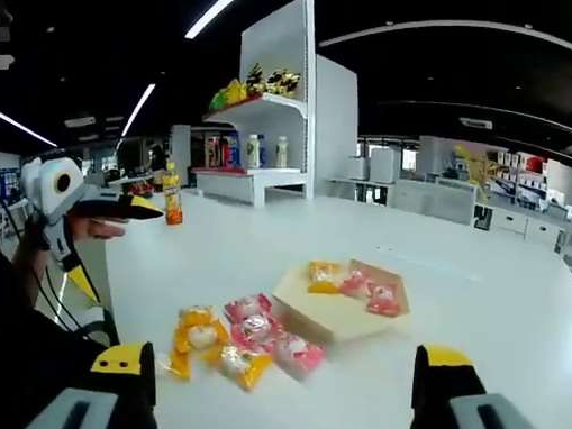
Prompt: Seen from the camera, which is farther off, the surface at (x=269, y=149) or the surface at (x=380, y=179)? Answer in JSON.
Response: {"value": "surface at (x=380, y=179)"}

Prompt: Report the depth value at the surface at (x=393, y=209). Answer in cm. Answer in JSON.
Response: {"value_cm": 108.3}

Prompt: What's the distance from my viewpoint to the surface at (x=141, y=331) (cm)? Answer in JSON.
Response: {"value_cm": 25.2}

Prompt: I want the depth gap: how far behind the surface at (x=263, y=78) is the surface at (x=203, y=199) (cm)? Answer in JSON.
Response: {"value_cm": 25.2}

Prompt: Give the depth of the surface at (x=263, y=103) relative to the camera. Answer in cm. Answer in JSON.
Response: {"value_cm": 108.5}

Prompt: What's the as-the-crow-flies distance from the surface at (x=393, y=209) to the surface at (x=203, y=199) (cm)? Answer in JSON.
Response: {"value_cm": 101.5}

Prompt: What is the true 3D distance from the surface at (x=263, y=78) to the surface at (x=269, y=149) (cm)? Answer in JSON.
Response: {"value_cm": 45.0}

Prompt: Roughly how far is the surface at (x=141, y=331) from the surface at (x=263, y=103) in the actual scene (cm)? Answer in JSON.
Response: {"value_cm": 109.8}

